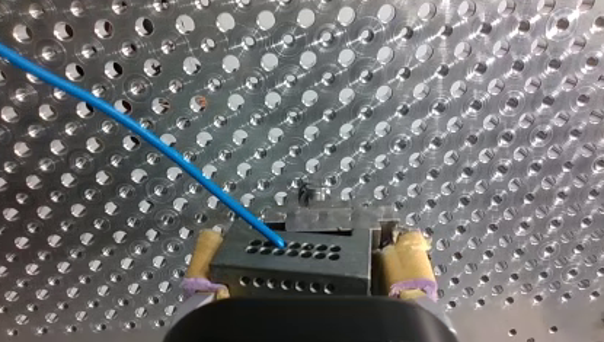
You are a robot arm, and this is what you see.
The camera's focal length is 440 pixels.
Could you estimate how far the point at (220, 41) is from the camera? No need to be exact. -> 221 millimeters
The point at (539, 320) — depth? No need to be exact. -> 306 millimeters
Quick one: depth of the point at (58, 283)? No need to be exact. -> 279 millimeters
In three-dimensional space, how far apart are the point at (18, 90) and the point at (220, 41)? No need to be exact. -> 109 millimeters
